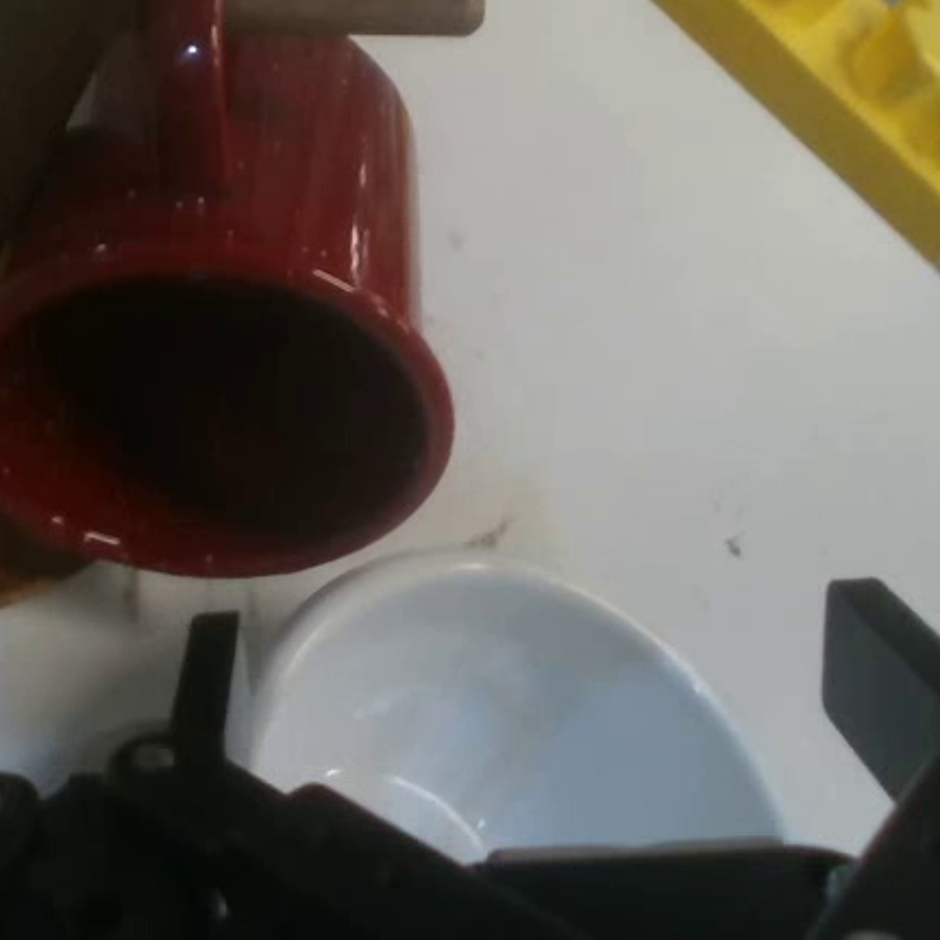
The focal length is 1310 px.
- Please work out how wide the red mug is.
- 0.087 m
- I'd like to know the distance between the red mug at pixel [196, 384] and the white bowl at pixel [458, 690].
- 0.097 m
